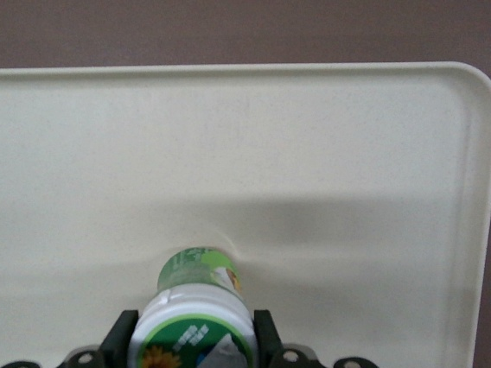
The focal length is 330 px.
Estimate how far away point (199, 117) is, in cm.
19.9
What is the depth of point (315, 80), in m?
0.196
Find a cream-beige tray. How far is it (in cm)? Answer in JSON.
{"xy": [197, 155], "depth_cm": 20.3}
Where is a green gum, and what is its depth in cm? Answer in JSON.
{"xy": [194, 345], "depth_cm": 12.6}
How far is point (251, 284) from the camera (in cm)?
21.7
